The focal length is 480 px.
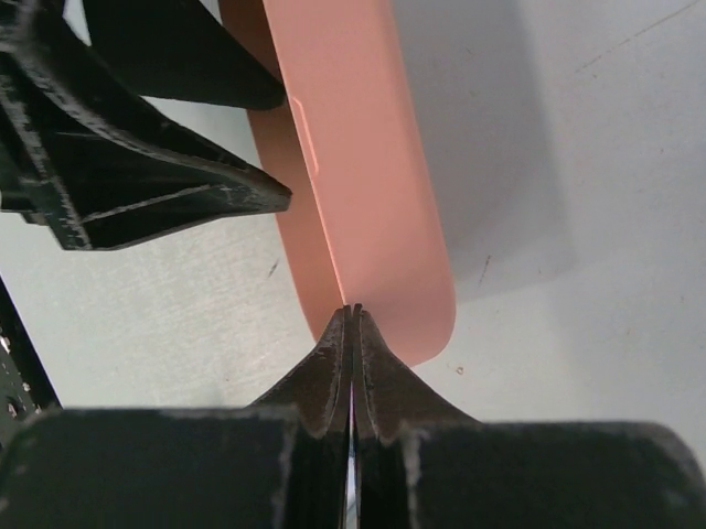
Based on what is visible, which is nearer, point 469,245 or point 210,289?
point 469,245

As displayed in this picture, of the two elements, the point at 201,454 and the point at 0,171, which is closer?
the point at 201,454

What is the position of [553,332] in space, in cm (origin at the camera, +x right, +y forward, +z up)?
(10.4, 24.6, -3.5)

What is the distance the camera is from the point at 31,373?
0.996ft

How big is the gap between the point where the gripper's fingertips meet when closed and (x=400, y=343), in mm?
21

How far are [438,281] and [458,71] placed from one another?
0.402ft

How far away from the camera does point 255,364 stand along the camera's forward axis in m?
0.276

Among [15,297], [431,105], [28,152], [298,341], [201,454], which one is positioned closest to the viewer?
[201,454]

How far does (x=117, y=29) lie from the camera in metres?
0.180

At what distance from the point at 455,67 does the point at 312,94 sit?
115mm

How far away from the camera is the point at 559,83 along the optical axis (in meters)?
0.222

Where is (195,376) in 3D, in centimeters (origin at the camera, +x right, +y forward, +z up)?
(-9.4, 28.4, -6.7)

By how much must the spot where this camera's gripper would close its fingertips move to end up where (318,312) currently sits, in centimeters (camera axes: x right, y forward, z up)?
(-1.6, 7.5, -0.6)

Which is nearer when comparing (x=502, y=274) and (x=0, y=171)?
(x=0, y=171)

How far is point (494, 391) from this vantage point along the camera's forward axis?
0.257m

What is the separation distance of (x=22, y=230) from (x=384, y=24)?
25.3cm

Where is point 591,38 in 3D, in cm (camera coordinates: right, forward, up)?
(11.0, 21.6, 10.5)

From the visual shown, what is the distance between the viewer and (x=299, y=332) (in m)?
0.268

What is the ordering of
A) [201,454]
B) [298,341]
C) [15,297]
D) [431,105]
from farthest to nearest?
[15,297] → [298,341] → [431,105] → [201,454]

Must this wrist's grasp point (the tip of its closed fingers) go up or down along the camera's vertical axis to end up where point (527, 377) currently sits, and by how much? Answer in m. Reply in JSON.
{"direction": "down", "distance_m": 0.044}

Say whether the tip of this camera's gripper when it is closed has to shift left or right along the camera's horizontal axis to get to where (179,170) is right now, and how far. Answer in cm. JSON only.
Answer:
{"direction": "left", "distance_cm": 6.1}

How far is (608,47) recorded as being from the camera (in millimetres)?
216

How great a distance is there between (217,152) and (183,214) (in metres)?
0.037

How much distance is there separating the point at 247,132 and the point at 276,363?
0.129 meters

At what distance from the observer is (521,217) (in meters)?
0.237

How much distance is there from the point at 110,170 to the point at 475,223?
166mm

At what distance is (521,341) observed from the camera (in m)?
0.250
